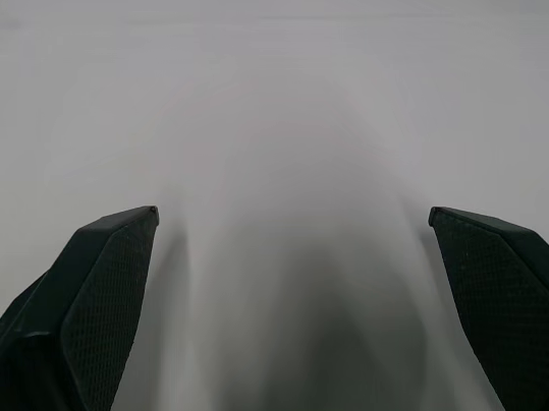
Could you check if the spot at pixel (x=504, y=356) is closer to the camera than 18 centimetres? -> yes
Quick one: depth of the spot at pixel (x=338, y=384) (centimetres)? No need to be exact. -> 10 centimetres
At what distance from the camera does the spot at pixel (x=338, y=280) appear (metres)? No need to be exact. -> 0.12 metres
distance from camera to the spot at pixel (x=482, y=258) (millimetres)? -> 81 millimetres
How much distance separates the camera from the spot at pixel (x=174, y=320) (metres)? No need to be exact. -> 0.11 metres
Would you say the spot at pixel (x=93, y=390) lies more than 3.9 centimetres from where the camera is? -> yes
